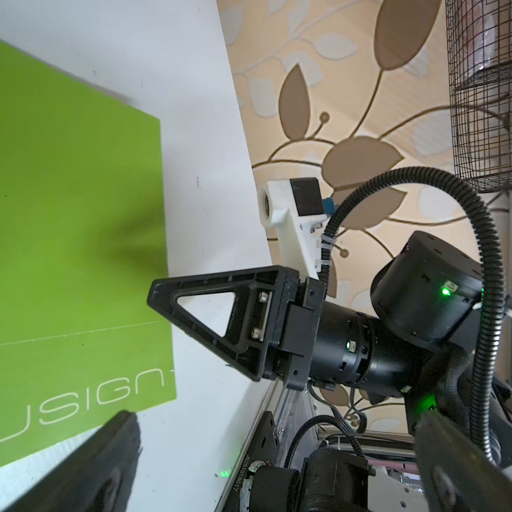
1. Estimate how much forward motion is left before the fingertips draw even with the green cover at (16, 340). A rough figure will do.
6 cm
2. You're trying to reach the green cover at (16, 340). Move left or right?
left
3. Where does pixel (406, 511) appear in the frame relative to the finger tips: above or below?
below
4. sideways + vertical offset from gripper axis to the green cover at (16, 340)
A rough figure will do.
left by 15 cm / down by 2 cm
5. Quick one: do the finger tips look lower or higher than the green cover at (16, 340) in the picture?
lower
